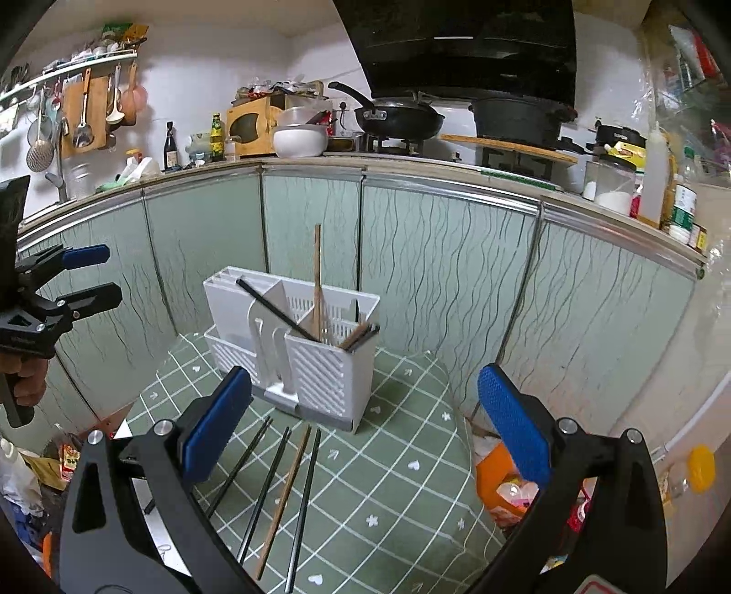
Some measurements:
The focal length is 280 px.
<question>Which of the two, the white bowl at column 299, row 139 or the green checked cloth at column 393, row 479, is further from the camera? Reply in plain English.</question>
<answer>The white bowl is further.</answer>
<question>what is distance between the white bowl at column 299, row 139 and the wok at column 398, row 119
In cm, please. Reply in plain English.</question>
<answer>It's about 31.5 centimetres.</answer>
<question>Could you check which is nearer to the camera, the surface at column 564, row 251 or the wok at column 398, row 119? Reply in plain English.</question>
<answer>the surface at column 564, row 251</answer>
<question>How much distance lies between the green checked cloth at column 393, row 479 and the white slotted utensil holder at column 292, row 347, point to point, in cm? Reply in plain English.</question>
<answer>It's about 21.0 centimetres.</answer>
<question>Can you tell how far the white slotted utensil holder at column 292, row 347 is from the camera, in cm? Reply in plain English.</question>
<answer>Close to 29.9 centimetres.</answer>
